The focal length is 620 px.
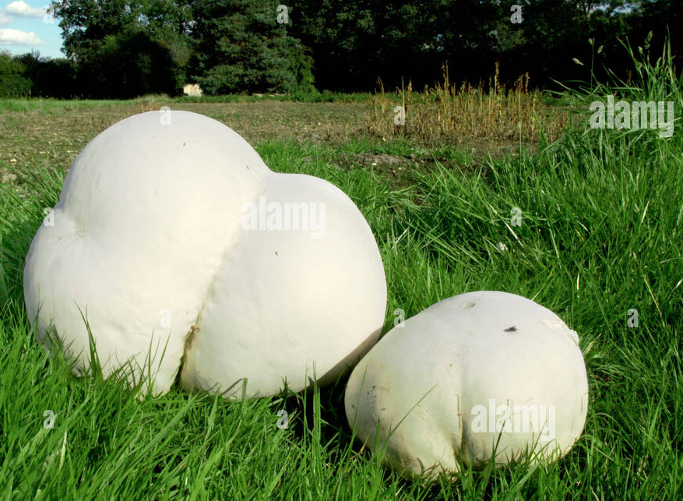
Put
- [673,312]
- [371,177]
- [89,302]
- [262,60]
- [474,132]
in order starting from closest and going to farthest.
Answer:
[89,302], [673,312], [371,177], [474,132], [262,60]

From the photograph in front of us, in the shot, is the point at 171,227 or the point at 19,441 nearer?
the point at 19,441

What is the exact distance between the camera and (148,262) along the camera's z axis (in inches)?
78.7

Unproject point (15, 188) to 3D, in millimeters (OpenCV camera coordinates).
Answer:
(-2283, -433, 4193)

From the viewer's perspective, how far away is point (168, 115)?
2.31 metres

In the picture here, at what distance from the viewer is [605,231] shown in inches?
135

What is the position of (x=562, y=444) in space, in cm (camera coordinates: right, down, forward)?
(72, 63, 211)

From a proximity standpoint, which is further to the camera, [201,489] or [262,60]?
[262,60]

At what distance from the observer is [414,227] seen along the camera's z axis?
3.84 metres

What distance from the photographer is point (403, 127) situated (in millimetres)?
8997

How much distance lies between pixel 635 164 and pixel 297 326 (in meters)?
3.00

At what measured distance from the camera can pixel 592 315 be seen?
2970 mm

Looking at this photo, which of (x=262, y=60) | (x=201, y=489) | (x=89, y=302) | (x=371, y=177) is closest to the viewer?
(x=201, y=489)

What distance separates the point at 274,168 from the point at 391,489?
10.7 ft

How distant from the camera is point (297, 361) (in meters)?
2.17

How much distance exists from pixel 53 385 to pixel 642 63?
468cm

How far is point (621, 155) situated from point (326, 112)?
12009 mm

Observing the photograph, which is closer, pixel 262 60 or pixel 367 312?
pixel 367 312

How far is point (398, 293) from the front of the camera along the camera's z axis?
2986mm

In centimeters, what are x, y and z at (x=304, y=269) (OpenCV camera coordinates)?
(-13, 6, 208)

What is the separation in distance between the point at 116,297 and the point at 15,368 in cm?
40

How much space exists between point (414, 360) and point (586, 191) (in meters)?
2.07

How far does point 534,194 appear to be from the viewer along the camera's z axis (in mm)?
3691
